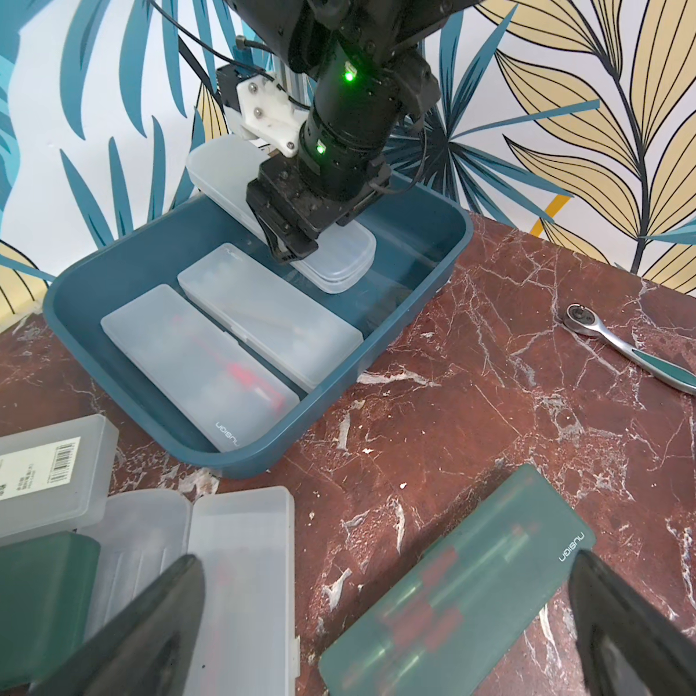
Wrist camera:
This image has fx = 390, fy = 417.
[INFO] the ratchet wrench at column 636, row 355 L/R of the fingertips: Right.
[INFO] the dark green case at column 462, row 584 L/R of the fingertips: Right.
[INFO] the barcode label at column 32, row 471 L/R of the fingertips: Left.
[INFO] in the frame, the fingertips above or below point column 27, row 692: Above.
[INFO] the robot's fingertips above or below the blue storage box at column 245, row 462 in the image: Below.
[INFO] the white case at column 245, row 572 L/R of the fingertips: Left.
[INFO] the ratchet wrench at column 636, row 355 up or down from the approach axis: Down.
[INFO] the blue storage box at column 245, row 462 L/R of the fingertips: Left.
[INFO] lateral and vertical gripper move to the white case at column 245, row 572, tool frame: Left: 9.4 cm, then down: 15.7 cm.
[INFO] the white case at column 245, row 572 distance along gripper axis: 10.7 cm.
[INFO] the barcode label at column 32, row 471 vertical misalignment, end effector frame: Down: 10.6 cm.
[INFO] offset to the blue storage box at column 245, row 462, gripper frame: Left: 9.4 cm, then down: 9.6 cm, then forward: 13.8 cm.
